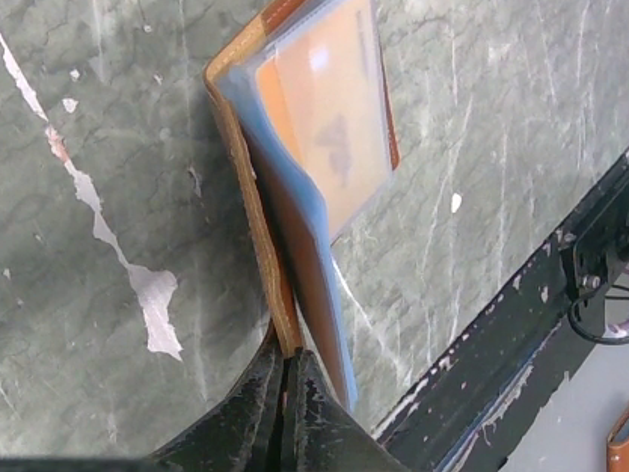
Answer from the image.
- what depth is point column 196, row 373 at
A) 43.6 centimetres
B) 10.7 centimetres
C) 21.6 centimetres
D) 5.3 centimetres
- C
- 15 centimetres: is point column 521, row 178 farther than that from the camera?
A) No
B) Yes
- B
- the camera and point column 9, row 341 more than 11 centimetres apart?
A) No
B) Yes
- B
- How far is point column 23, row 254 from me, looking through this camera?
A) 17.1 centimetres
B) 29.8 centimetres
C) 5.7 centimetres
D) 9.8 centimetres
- A
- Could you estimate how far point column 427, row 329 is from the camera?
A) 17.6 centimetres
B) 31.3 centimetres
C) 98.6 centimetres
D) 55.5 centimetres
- B
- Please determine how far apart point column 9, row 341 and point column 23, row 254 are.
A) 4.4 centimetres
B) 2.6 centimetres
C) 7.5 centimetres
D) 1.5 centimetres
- B
